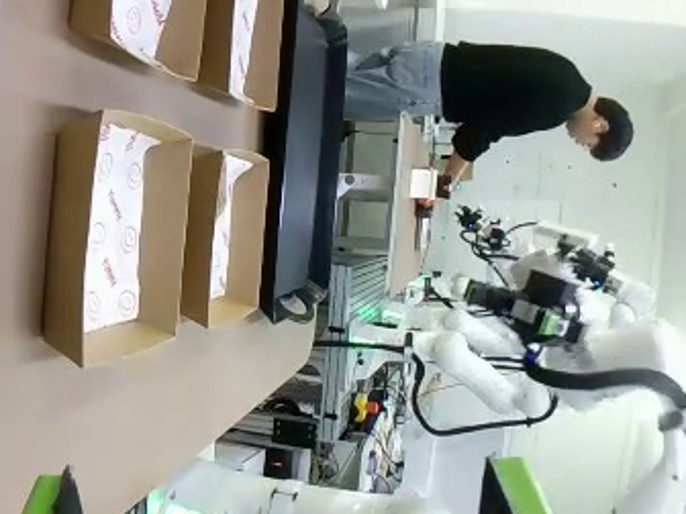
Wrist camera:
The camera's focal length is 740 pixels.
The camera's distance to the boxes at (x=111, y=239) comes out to 18.1 inches.
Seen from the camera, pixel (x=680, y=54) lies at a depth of 161.5 inches.
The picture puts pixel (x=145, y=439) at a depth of 21.1 inches.
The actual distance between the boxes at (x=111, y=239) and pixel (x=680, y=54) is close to 174.8 inches.
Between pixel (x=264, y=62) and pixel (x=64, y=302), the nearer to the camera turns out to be pixel (x=64, y=302).
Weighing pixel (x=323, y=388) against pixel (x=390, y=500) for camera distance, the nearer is pixel (x=390, y=500).
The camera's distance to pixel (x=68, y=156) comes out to 15.2 inches.
